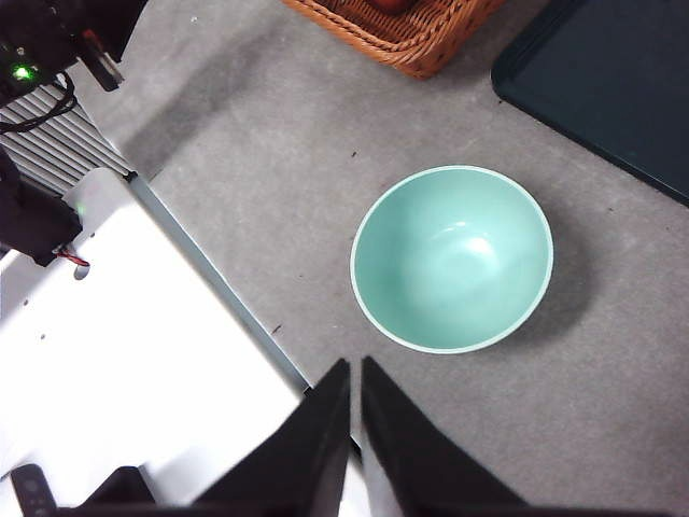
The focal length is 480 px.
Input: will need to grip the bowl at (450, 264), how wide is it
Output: ~12.6cm
